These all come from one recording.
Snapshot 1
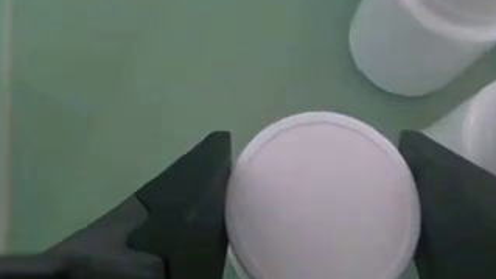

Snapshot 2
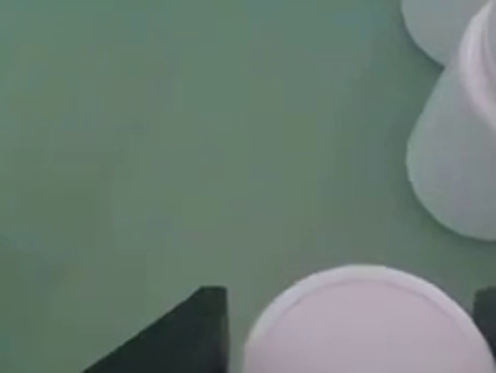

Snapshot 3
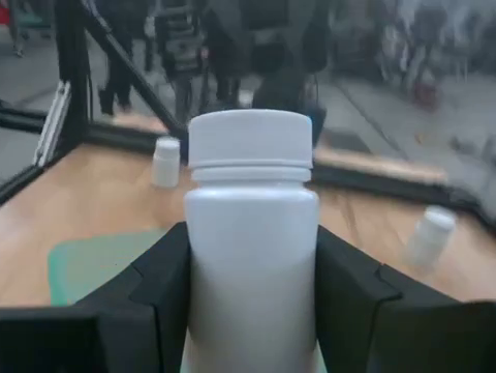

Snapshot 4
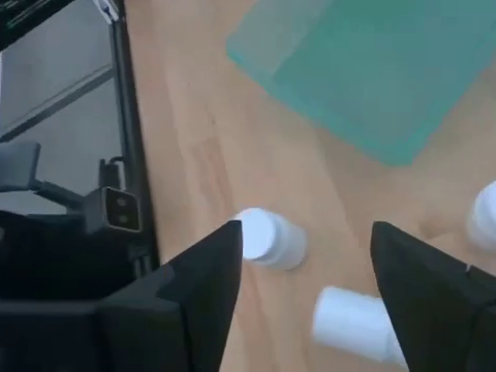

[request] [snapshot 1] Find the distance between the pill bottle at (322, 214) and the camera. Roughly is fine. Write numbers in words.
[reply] nine centimetres
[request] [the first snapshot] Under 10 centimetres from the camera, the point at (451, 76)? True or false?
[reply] false
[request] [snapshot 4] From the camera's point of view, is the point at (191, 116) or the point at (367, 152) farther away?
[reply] the point at (191, 116)
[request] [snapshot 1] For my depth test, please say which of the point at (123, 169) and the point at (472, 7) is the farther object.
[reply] the point at (123, 169)
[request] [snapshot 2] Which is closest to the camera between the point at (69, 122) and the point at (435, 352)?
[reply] the point at (435, 352)
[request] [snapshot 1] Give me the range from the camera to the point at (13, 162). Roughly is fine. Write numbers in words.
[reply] sixteen centimetres
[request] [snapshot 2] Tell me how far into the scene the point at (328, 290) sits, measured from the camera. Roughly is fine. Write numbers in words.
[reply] ten centimetres
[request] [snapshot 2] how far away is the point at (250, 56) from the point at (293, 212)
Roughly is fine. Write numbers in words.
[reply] five centimetres
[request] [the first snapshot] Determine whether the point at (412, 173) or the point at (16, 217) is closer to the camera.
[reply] the point at (412, 173)
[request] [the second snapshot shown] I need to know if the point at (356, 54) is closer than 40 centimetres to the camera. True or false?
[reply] true
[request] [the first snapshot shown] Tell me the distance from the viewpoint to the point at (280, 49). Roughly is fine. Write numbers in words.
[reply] eighteen centimetres
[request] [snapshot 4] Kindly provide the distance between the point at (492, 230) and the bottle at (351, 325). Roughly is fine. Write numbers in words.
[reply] ten centimetres
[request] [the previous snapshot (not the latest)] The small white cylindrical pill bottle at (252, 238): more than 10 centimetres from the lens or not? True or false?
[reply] false
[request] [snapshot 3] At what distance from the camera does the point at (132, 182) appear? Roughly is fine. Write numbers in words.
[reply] fifty-two centimetres
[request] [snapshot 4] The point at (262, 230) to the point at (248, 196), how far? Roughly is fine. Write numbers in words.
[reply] ten centimetres
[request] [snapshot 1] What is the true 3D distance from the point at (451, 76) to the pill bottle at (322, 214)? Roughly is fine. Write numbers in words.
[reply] eight centimetres
